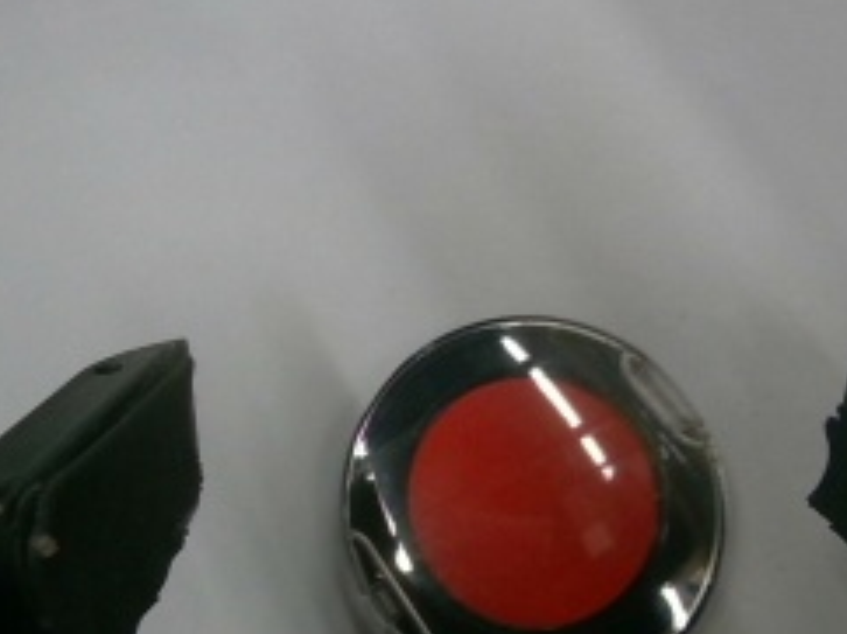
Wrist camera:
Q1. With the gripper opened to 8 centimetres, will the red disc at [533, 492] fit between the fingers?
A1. Yes.

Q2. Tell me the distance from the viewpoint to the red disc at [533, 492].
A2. Close to 0.122 metres.

